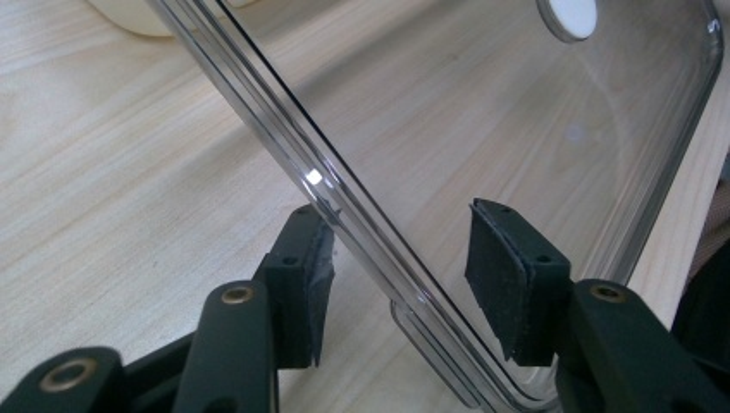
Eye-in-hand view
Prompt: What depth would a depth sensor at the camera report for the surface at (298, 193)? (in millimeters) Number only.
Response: 146

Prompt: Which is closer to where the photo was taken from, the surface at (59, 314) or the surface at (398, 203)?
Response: surface at (59, 314)

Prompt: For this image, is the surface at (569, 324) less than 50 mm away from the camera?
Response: No.

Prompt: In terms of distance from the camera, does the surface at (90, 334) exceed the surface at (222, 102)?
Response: No.

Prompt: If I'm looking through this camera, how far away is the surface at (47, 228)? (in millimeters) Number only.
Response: 127

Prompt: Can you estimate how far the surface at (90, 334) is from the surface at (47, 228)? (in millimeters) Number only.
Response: 42

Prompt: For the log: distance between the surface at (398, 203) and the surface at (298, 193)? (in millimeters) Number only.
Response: 42

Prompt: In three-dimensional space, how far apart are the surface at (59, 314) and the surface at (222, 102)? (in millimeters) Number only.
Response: 99

